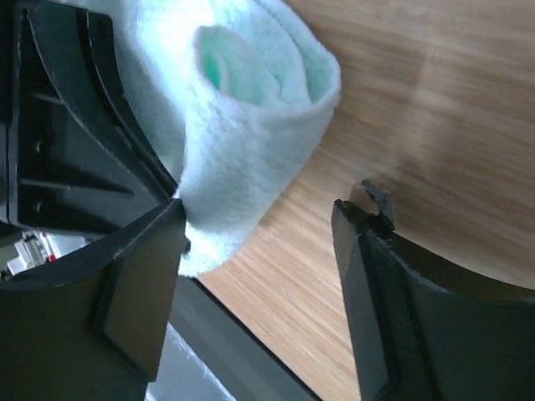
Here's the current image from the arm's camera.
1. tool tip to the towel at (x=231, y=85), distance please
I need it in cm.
Roughly 5.0 cm
